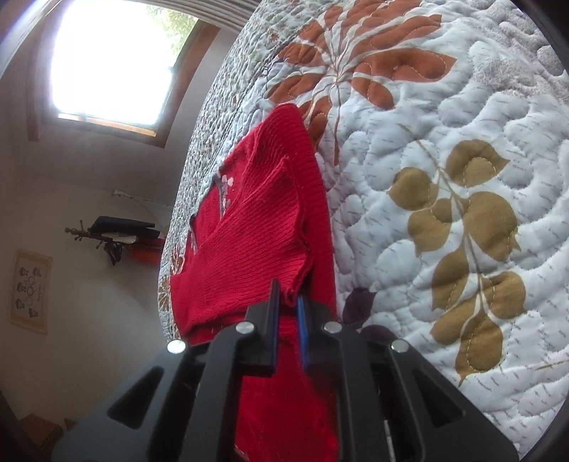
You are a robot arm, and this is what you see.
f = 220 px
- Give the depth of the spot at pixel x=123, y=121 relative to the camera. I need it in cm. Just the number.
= 158.4
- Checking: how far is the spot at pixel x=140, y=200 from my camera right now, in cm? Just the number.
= 237.2
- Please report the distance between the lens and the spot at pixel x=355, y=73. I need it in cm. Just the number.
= 10.7
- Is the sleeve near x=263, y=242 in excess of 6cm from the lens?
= yep
